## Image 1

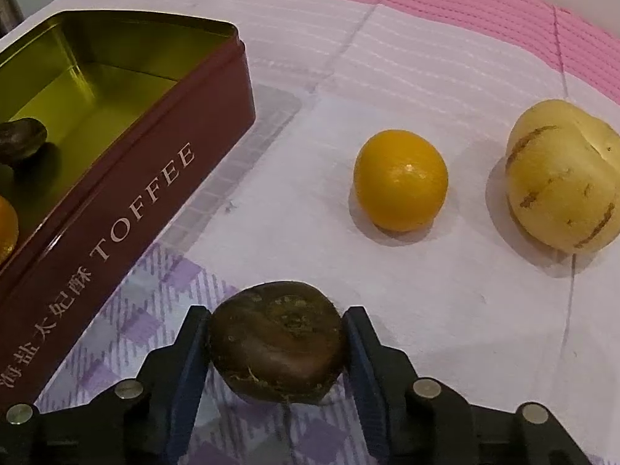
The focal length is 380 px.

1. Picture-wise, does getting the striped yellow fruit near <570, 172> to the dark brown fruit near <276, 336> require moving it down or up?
down
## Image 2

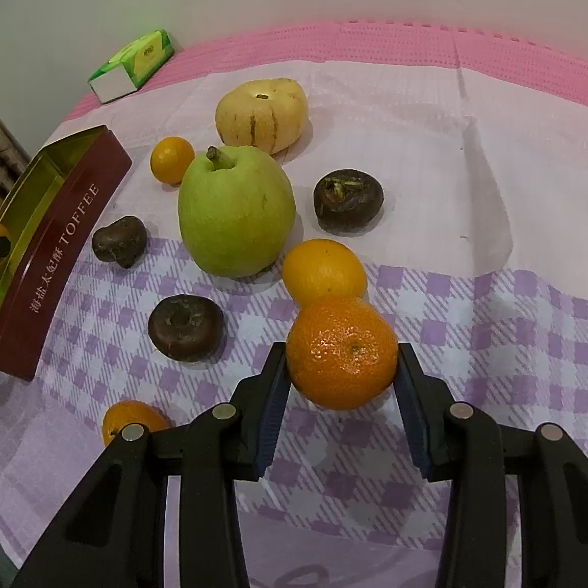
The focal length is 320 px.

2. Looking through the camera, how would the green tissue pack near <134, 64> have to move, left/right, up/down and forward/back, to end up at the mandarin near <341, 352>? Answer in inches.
right 12.3 / down 13.4 / back 8.8
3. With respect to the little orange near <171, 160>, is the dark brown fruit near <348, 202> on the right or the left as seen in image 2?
right
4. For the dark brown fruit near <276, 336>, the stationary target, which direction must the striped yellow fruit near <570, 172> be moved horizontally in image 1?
left
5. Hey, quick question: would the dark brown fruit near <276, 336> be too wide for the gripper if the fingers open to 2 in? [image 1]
No
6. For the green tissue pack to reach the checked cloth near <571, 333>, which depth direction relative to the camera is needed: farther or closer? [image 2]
closer
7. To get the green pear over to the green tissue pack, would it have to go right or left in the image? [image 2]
left
